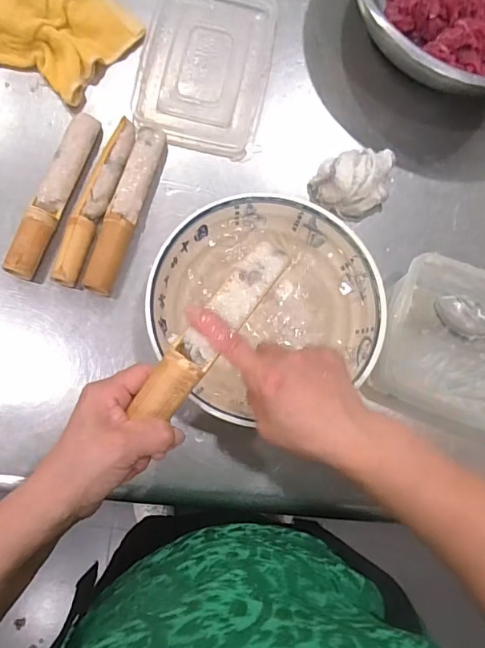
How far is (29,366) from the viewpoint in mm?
501

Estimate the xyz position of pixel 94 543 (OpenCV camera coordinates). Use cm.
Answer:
(-36.9, 54.6, 118.5)

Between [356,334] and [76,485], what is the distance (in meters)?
0.285

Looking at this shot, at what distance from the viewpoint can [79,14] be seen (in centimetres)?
57.2

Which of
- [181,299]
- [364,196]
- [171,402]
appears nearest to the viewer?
[171,402]

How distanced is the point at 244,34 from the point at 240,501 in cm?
55.5

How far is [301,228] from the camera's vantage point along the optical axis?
48.8cm

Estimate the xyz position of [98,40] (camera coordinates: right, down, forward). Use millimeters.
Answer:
(-173, -339, 578)

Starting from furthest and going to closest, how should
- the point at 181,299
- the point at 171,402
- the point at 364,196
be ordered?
the point at 364,196, the point at 181,299, the point at 171,402

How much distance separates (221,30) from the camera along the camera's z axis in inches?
23.78

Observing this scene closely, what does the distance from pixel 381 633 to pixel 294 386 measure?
15.2 cm

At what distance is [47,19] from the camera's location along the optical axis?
21.84 inches

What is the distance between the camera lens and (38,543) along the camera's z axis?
311 millimetres

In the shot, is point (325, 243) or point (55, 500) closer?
point (55, 500)

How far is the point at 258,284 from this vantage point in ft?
1.275

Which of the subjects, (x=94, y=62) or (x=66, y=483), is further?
(x=94, y=62)

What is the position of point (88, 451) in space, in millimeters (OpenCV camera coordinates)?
(-102, 85, 318)

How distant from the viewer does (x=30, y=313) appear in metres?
0.511

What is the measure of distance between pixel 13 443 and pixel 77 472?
21.2 cm

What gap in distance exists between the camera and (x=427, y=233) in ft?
1.908

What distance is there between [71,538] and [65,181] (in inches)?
37.91

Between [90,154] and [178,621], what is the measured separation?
1.570 ft
